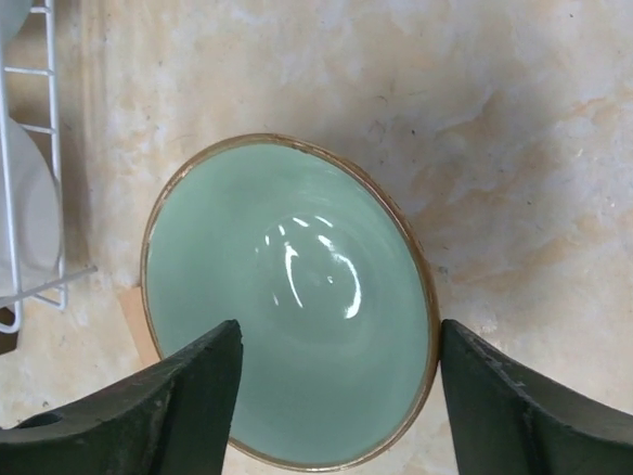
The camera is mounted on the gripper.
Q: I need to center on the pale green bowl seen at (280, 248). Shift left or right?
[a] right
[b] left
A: [b] left
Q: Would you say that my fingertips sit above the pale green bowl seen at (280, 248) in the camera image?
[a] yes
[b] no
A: [b] no
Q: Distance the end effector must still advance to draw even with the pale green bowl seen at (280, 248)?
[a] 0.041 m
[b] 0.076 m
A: [a] 0.041 m
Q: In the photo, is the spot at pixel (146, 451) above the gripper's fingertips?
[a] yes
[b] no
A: [b] no
